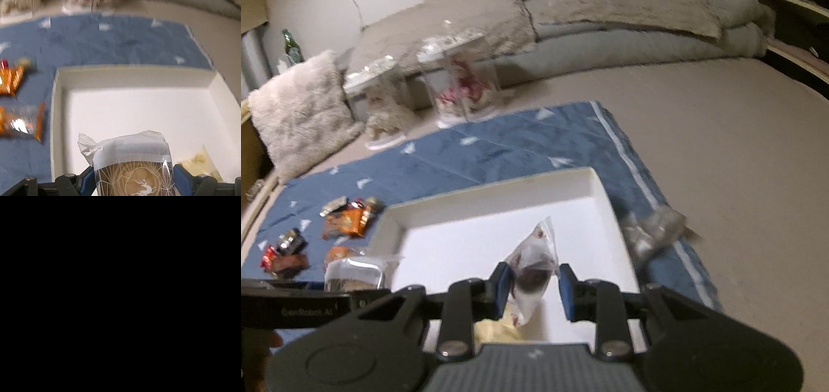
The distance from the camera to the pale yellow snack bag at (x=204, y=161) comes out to 22.9 cm.
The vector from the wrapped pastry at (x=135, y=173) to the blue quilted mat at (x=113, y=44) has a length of 35.8 cm.
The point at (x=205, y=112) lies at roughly 33.9 cm from the camera.
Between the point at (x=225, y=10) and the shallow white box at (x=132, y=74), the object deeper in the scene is the point at (x=225, y=10).
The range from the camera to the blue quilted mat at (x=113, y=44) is 42.9 cm.
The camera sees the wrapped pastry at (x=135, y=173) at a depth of 12.3 cm.
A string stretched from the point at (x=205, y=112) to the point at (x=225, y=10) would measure 90.8 cm.
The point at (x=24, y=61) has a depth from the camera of 31.9 cm.
